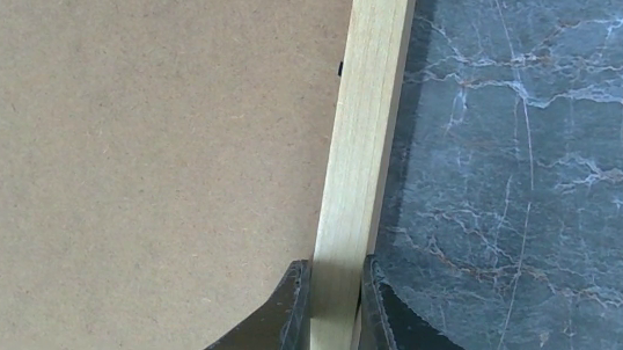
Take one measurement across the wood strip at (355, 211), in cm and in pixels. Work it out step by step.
Actual size ≈ 1.6 cm
Edge pixels: (320, 206), (378, 215)
Size in pixels = √((378 − 320)² + (215 − 206)²) = 59 px
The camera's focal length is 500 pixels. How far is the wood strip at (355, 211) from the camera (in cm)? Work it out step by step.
Distance = focal length × actual size / size in pixels = 500 × 1.6 / 59 = 13.6 cm
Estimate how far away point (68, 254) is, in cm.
17.4
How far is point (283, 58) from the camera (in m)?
0.153
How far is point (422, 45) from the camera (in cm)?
14.9
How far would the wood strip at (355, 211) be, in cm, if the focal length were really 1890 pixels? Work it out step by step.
Distance = focal length × actual size / size in pixels = 1890 × 1.6 / 59 = 51.3 cm
